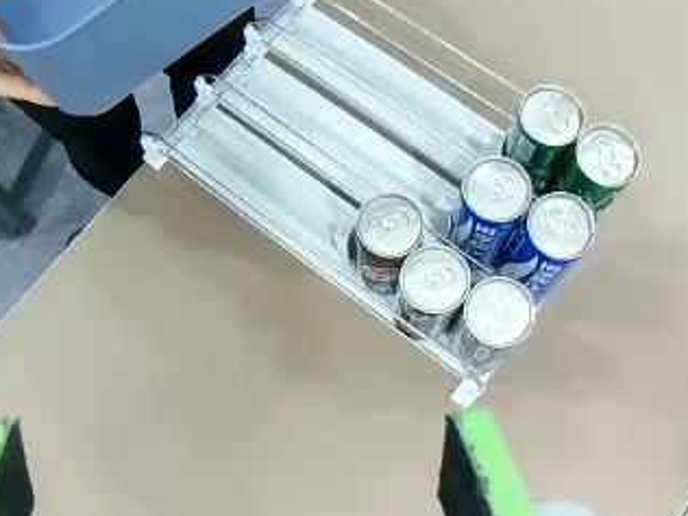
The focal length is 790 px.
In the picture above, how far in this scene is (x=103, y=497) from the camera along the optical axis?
642mm

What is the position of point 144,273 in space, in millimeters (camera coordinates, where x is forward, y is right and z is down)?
(700, -181, 15)

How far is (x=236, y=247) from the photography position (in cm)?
70.7

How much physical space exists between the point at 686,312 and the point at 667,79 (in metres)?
0.241

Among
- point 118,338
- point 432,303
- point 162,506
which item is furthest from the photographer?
point 118,338

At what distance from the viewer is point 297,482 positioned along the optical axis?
64.8cm

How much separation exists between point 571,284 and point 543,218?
156 mm

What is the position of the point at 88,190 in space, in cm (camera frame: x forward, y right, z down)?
(166.6, -56.6, -14.6)

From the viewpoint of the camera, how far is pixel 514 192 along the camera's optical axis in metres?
0.568

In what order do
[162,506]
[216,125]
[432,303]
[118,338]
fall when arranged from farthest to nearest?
1. [216,125]
2. [118,338]
3. [162,506]
4. [432,303]

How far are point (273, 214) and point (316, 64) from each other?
16.1cm

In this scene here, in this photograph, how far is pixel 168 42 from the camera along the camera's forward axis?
0.476 meters

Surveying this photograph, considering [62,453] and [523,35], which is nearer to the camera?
[62,453]

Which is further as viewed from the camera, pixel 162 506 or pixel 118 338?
pixel 118 338

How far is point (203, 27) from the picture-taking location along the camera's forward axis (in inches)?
19.36

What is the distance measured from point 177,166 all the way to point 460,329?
31.8cm

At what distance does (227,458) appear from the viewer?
2.144ft

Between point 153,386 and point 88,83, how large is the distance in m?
0.310

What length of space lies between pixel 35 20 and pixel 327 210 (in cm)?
31.4

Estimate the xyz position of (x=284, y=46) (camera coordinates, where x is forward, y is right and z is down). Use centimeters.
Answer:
(75.8, -5.7, -21.0)

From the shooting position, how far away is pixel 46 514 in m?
0.637

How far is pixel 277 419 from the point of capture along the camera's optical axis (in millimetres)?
664
